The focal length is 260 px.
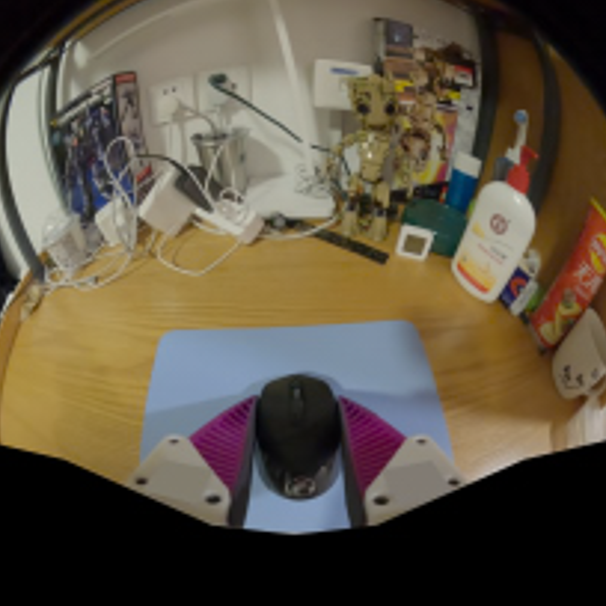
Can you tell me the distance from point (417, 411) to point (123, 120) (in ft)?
1.83

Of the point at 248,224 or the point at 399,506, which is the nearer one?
the point at 399,506

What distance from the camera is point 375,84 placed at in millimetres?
232

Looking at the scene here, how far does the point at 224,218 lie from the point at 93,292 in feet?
0.74

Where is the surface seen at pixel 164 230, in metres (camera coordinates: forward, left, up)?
(0.335, 0.204, 0.108)

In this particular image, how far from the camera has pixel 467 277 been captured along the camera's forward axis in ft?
0.91

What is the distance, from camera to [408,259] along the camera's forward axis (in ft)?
1.07

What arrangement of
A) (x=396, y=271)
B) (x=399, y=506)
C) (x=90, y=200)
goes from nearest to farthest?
(x=399, y=506) → (x=396, y=271) → (x=90, y=200)

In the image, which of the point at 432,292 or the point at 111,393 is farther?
the point at 432,292

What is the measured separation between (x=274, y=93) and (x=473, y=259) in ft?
1.29

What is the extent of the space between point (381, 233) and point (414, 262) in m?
0.06

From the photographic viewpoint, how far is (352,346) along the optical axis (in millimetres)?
240

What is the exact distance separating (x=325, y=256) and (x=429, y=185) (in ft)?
0.88

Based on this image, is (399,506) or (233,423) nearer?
(399,506)

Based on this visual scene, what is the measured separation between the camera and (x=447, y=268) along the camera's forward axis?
31.6 centimetres

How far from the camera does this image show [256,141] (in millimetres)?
394

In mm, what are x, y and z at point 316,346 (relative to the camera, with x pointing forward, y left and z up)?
(240, -13, -40)

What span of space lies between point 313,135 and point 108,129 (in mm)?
363

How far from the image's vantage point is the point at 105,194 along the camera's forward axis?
343mm

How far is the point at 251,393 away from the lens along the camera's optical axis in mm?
207

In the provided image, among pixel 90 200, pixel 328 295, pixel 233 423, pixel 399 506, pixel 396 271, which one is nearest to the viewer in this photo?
pixel 399 506

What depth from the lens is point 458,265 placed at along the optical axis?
290 mm

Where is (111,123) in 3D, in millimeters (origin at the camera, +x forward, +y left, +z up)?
(245, 308, 291)
